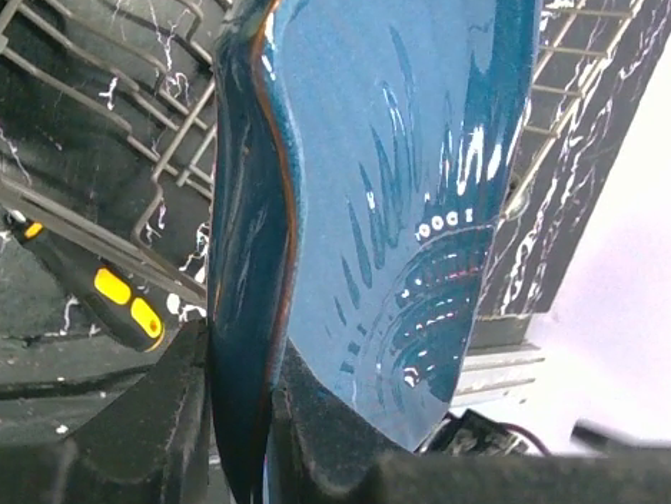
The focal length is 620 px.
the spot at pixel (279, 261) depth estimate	9.9 centimetres
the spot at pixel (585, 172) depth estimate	68.2 centimetres
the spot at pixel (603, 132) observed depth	67.4 centimetres
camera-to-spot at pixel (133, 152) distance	30.9 centimetres
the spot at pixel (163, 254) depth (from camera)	34.5 centimetres
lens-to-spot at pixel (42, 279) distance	29.8 centimetres
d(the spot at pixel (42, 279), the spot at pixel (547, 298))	59.2 centimetres
